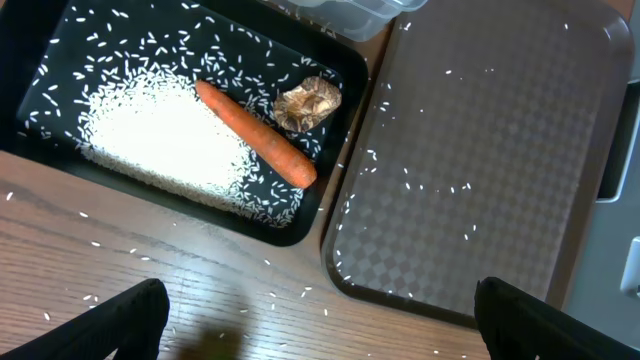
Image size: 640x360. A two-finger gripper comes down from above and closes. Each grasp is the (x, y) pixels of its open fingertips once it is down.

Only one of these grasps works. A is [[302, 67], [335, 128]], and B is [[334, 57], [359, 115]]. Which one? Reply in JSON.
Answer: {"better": "A", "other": "misses"}

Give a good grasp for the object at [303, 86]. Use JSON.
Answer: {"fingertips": [[288, 78], [321, 135]]}

